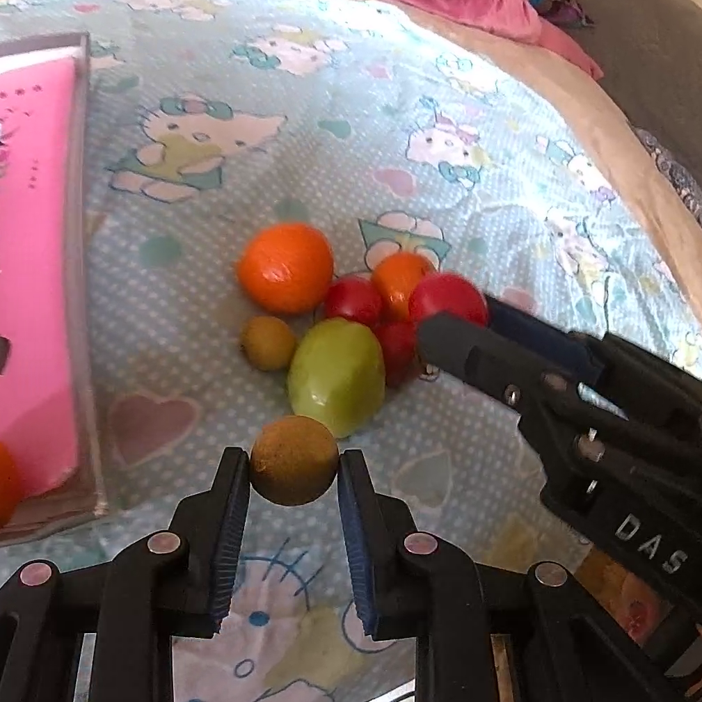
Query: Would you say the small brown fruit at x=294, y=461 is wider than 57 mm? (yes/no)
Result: No
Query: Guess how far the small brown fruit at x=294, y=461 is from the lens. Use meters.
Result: The z-distance from the camera to the small brown fruit at x=294, y=461 is 0.110 m.
